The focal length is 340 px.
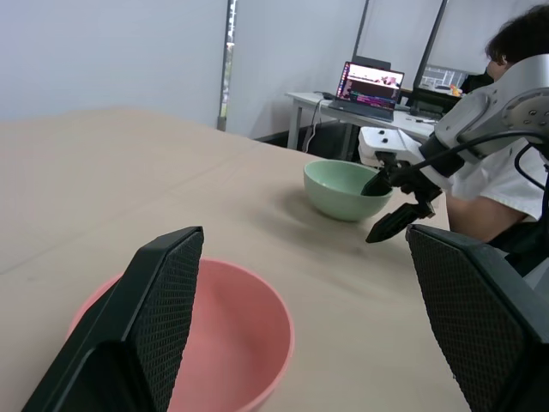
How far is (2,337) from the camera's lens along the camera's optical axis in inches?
9.83

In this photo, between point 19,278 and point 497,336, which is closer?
point 497,336

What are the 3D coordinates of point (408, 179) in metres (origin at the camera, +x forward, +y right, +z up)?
(0.386, 0.154, 0.032)

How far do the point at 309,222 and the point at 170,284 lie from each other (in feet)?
1.335

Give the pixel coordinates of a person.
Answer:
(505, 60)

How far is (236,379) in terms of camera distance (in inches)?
9.05

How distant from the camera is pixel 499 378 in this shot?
6.2 cm

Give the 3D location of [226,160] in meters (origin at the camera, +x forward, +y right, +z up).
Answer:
(0.669, -0.096, 0.092)

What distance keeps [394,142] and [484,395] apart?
369 millimetres

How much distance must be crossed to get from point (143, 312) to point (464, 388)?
0.069 m

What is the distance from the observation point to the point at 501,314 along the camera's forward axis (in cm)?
6.1

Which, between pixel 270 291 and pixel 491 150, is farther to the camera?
pixel 491 150

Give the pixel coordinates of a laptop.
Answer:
[372, 87]

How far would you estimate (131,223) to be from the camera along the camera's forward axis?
41.2 cm

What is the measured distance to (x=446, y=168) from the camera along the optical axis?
37.1 cm

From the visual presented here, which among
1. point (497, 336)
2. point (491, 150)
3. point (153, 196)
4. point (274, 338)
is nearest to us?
point (497, 336)

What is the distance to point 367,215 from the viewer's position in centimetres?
46.9

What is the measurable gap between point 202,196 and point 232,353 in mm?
301

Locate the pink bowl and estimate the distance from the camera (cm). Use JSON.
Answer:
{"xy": [214, 344], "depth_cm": 25.3}

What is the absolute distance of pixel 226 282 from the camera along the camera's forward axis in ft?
0.893
